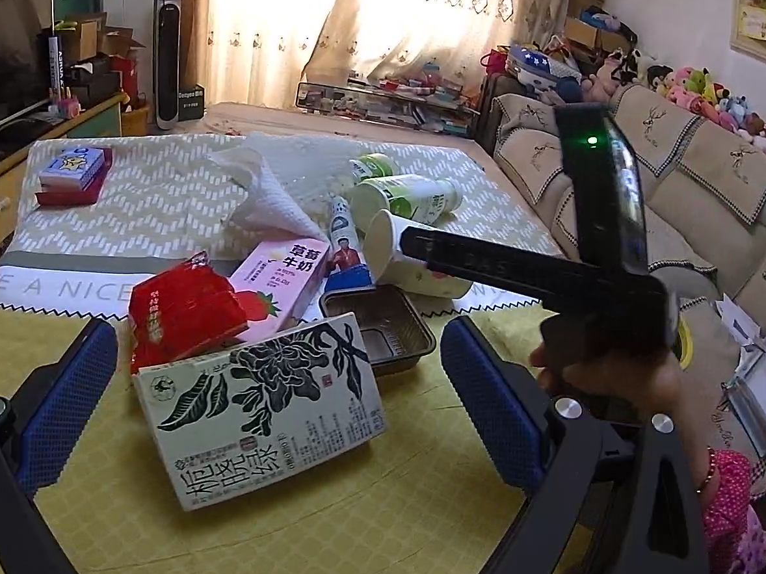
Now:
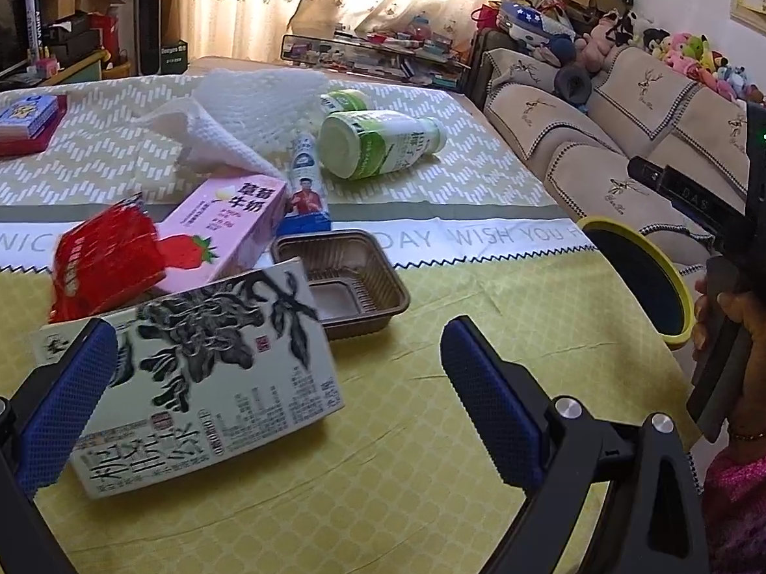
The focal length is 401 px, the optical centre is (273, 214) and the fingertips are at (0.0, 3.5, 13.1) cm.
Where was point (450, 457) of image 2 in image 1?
[470, 470]
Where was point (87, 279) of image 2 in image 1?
[171, 329]
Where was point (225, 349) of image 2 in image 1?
[299, 385]
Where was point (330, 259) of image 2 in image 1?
[367, 310]
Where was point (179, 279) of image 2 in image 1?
[253, 329]
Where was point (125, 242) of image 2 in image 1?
[205, 297]
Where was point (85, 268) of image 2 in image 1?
[168, 319]
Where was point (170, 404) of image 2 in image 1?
[255, 429]
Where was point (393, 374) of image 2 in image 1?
[422, 405]
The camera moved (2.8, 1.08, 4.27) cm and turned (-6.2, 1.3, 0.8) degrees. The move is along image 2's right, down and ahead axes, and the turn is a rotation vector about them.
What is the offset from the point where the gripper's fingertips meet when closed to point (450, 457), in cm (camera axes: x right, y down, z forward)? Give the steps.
Same point in image 1: (470, 470)
Lens distortion: too large to triangulate
Depth ~ 15.9 cm
Right of the camera ~ 8.8 cm
Down from the camera ~ 12.1 cm
From the fingertips = (right, down, depth) - fingertips = (8.8, 12.1, 15.9) - (0.0, 3.5, 13.1) = (8.8, 8.6, 2.8) cm
Between the fingers? no
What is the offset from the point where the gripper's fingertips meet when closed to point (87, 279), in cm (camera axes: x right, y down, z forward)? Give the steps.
Same point in image 1: (171, 329)
Lens distortion: too large to triangulate
Depth ~ 17.5 cm
Right of the camera ~ -8.9 cm
Down from the camera ~ 3.1 cm
From the fingertips = (right, down, depth) - fingertips = (-8.9, 3.1, 17.5) - (0.0, 3.5, 13.1) = (-8.9, -0.4, 4.4) cm
Between the fingers? no
